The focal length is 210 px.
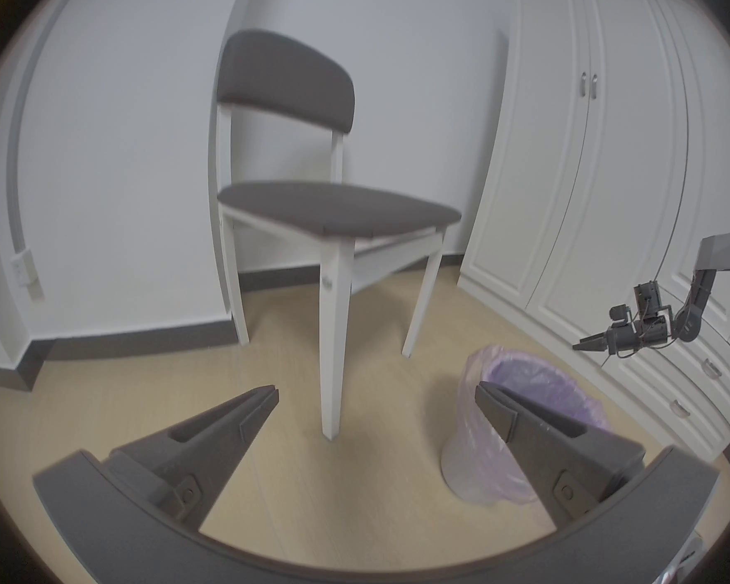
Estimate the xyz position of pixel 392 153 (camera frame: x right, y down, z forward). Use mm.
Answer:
(115, -580, 796)

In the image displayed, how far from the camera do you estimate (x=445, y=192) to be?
1032mm

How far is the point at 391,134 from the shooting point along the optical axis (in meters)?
0.75

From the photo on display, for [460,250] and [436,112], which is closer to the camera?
[436,112]

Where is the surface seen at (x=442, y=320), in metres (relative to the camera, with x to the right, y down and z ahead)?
(0.310, 0.115, 0.833)

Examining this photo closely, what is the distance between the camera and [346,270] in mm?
218

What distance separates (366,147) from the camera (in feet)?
2.42

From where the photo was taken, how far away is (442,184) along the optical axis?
3.253 feet

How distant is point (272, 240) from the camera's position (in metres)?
0.76

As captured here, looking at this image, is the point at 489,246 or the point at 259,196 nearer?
the point at 259,196

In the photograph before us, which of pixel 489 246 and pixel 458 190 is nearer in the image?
pixel 489 246

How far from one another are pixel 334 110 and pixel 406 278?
0.84m

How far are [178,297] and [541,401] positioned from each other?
0.83 meters

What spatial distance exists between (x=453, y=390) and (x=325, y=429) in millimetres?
359

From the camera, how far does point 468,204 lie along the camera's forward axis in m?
1.15

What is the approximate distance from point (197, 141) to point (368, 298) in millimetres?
765

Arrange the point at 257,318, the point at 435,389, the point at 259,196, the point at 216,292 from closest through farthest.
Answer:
the point at 259,196, the point at 216,292, the point at 435,389, the point at 257,318

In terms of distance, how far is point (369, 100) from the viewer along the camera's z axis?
0.63 m

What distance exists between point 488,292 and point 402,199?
80.8 centimetres

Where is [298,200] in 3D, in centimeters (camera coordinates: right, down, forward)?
(-7.8, -10.7, 23.4)

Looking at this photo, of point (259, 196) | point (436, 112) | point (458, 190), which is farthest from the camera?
point (458, 190)

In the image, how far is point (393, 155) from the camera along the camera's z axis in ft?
2.63

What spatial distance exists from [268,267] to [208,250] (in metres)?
0.37
